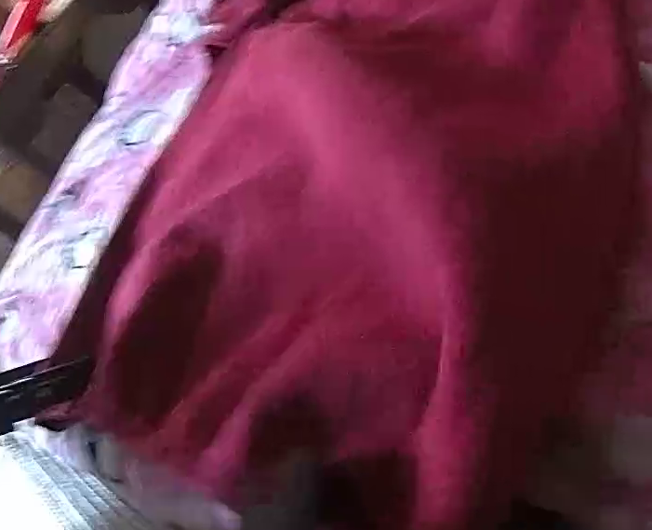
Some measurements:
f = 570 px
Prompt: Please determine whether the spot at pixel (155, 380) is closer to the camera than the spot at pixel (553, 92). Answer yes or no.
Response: No.

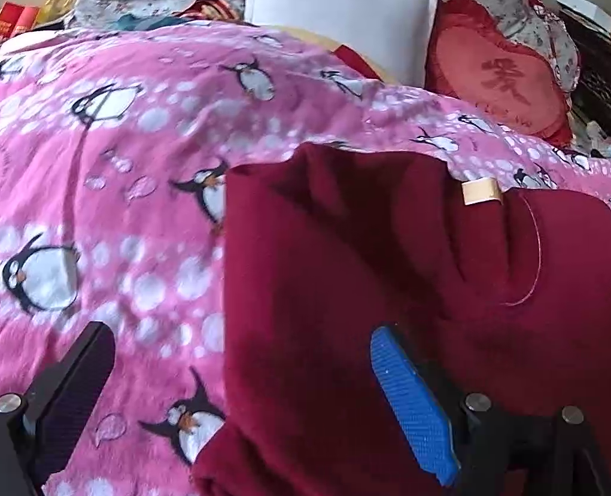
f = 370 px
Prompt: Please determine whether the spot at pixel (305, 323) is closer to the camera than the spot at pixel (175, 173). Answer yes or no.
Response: Yes.

